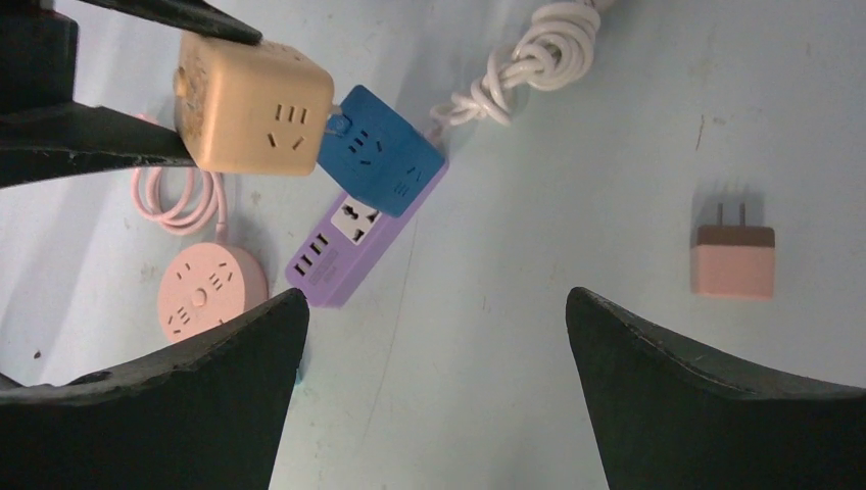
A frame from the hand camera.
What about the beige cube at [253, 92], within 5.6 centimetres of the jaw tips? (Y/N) N.
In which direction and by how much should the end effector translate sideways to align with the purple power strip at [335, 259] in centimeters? 7.9 to the left
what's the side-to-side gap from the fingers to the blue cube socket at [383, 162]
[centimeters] 3.3 to the left
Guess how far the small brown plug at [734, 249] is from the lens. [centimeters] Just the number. 26.4
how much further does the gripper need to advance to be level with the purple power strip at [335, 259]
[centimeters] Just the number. 13.0
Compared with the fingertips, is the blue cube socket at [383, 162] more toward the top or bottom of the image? Top.
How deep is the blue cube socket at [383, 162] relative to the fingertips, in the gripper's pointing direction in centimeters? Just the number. 13.5
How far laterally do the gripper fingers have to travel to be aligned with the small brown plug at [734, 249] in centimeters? 18.2 to the right
